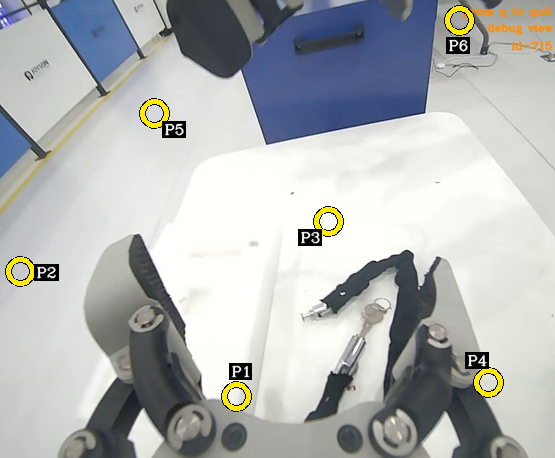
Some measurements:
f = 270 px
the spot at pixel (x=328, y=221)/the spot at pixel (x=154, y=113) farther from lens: the spot at pixel (x=154, y=113)
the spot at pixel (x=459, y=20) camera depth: 246.9 centimetres
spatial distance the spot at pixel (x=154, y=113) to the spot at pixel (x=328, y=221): 287.5 centimetres
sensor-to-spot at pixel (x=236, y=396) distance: 26.3 centimetres
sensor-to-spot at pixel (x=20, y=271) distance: 163.5 centimetres
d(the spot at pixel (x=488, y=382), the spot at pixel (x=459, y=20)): 344.8 centimetres
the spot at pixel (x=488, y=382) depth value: 24.2 centimetres
